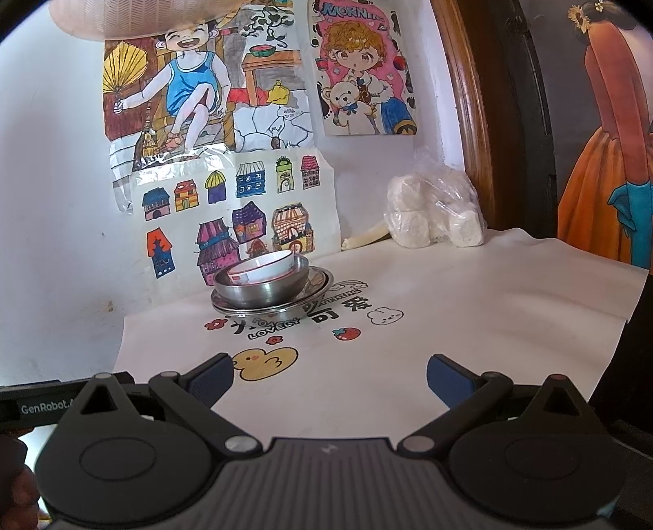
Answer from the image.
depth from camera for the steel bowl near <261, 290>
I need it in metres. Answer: 0.342 metres
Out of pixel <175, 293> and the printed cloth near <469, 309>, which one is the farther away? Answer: Pixel <175, 293>
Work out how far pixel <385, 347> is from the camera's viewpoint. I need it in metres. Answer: 0.285 metres
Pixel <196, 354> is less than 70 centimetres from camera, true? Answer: Yes
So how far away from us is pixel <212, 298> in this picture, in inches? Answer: 15.0 inches
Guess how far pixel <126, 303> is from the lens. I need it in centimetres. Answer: 43.4 centimetres
